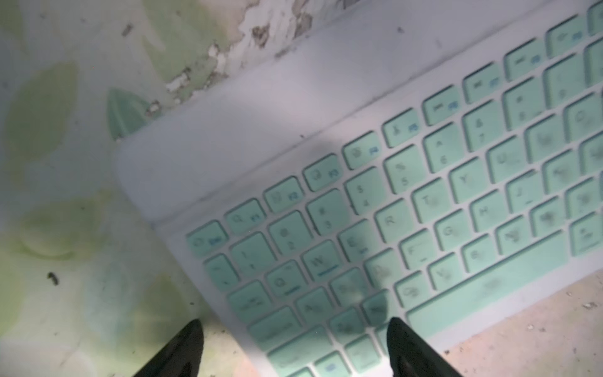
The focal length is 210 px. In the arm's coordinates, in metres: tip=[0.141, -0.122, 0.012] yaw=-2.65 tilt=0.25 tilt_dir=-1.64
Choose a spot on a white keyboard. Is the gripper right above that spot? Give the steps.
White keyboard: at (424, 211)
Where the gripper would land: (296, 313)
Gap right in the image ≈ 0.056 m
Gap up in the image ≈ 0.044 m
Image right, in the arm's axes = (cos(yaw), sin(yaw)) = (cos(-2.65), sin(-2.65)) = (-0.882, -0.472)
Image up, in the arm's axes = (-sin(yaw), cos(yaw)) = (0.472, -0.882)
Move = gap right × image right + gap up × image up = 0.056 × (-0.882, -0.472) + 0.044 × (0.472, -0.882) = (-0.029, -0.065) m
Target = tip + move = (0.141, -0.122) + (-0.029, -0.065) = (0.112, -0.187) m
Distance to move = √((-0.029)² + (-0.065)²) = 0.071 m
Lined up (within 0.02 m)? 0.071 ≥ 0.02, so no
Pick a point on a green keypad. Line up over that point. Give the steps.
Green keypad: at (365, 189)
Where the gripper would land: (296, 313)
Gap right in the image ≈ 0.030 m
Gap up in the image ≈ 0.053 m
Image right, in the arm's axes = (cos(yaw), sin(yaw)) = (cos(-2.65), sin(-2.65)) = (-0.882, -0.472)
Image up, in the arm's axes = (-sin(yaw), cos(yaw)) = (0.472, -0.882)
Move = gap right × image right + gap up × image up = 0.030 × (-0.882, -0.472) + 0.053 × (0.472, -0.882) = (-0.001, -0.061) m
Target = tip + move = (0.141, -0.122) + (-0.001, -0.061) = (0.140, -0.183) m
Distance to move = √((-0.001)² + (-0.061)²) = 0.061 m
Lined up already (within 0.02 m)? 0.061 ≥ 0.02, so no
